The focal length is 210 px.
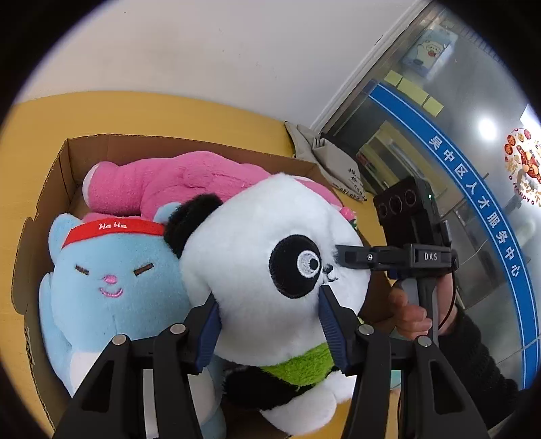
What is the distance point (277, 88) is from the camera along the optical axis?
666mm

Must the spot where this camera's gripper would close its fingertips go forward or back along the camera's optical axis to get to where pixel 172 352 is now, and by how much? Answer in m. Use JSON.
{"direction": "back", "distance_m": 0.073}

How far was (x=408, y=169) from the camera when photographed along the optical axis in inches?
28.44

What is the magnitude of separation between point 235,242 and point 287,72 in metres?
0.80

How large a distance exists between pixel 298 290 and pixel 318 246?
3.1 centimetres

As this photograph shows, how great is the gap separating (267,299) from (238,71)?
0.74 metres

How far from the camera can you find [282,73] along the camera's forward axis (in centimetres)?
61.0

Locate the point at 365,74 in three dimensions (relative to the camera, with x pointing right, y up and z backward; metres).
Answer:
(0.435, 0.744, -0.683)

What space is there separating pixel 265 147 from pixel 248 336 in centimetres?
54.9

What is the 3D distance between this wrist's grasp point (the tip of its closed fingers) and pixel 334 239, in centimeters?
5.4

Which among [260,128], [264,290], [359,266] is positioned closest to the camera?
[264,290]

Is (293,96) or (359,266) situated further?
(293,96)

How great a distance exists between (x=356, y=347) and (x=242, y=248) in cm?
7.4

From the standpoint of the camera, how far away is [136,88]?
42.7 cm

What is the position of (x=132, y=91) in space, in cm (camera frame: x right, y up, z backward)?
(-43.0, 44.7, -42.5)

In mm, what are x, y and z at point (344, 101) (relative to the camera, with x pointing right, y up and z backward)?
(351, 642, -816)

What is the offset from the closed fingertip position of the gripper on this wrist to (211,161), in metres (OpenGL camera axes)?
(-0.061, 0.109, -0.068)

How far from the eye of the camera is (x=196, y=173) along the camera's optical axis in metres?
0.18

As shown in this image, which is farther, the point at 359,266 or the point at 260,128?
the point at 260,128

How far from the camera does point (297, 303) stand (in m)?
0.11

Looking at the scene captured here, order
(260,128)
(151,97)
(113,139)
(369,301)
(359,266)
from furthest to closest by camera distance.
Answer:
(260,128) > (151,97) > (369,301) > (113,139) > (359,266)

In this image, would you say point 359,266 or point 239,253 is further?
point 359,266

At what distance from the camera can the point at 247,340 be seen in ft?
0.36

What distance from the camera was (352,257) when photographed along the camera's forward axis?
132 mm

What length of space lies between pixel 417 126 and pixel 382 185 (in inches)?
12.92

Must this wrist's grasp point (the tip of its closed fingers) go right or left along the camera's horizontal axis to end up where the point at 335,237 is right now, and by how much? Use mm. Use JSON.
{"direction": "right", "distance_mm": 44}

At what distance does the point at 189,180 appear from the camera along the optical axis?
183 mm
